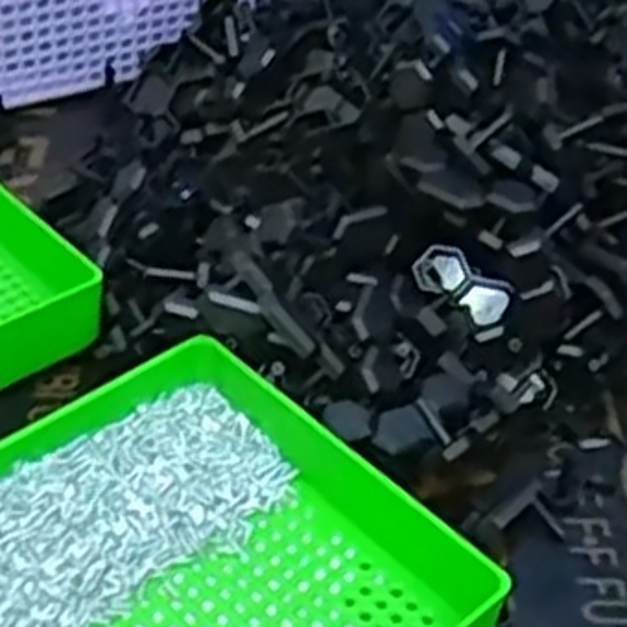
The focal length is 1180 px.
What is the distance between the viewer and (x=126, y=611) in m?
0.363

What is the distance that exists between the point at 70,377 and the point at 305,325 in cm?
11.1

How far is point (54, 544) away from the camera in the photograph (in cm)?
36.9

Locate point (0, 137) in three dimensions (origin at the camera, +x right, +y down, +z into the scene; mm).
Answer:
(-153, -86, 589)

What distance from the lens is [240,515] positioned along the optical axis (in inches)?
15.47

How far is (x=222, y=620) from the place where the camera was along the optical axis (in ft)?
1.195

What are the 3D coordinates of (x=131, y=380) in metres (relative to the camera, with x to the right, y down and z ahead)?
(-0.064, 0.024, 0.419)

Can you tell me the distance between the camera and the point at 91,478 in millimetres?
388

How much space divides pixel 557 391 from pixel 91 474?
0.185 metres

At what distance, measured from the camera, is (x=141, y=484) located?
0.390 meters

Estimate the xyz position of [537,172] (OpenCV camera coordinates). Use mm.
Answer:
(85, -53, 447)

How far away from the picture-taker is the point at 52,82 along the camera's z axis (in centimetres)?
59.2

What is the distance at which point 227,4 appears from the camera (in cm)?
54.9

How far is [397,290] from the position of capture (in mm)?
437

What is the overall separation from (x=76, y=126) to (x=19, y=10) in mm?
59
